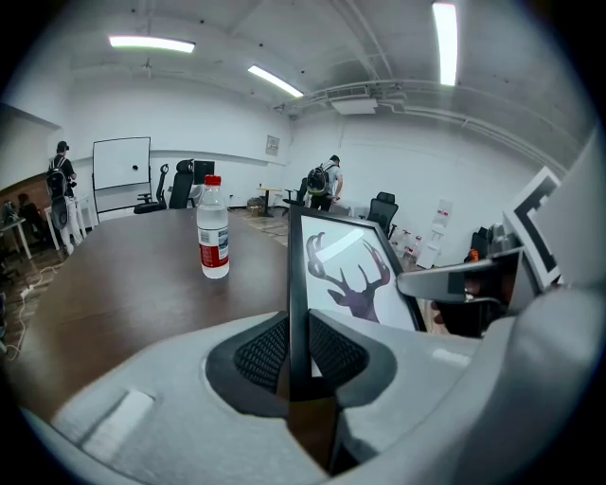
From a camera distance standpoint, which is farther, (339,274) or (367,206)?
(367,206)

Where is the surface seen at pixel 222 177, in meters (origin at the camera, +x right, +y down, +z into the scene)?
(-1.925, -1.568, 3.202)

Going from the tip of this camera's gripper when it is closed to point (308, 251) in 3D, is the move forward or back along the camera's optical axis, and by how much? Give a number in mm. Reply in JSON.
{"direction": "forward", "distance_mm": 37}

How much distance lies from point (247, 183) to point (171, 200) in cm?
265.6

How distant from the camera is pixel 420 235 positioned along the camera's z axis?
2.330 m

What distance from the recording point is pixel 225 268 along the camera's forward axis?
1.038 feet

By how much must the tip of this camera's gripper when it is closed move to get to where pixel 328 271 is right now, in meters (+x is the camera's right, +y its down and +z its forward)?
(0.021, -0.021, 0.030)

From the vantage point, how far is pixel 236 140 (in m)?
3.030

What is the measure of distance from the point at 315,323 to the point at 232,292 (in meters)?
0.247

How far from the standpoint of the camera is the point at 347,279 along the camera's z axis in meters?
0.139

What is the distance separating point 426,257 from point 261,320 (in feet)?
10.534

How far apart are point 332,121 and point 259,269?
4403 millimetres

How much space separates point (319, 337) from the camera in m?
0.086

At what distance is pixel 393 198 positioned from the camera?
7.539 ft

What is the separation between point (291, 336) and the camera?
0.321ft

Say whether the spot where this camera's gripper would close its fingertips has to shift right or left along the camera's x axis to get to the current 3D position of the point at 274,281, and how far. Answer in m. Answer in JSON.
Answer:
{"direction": "left", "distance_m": 0.069}

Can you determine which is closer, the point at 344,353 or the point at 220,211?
the point at 344,353

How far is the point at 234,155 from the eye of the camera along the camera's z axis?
317.6cm

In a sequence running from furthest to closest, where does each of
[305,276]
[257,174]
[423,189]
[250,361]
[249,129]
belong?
[257,174] > [249,129] > [423,189] > [305,276] > [250,361]

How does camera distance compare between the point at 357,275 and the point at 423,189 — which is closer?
the point at 357,275

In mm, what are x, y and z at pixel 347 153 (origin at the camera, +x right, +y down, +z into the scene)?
(1175, -2106, 3108)

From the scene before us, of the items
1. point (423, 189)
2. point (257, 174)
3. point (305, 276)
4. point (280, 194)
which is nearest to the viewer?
point (305, 276)

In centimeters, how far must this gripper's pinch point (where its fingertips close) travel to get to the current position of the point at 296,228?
8.1

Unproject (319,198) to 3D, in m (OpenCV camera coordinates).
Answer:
(0.367, -0.743, 2.506)

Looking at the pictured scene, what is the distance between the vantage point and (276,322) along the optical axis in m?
0.088

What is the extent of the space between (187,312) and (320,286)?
0.251 metres

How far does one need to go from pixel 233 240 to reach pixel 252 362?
495mm
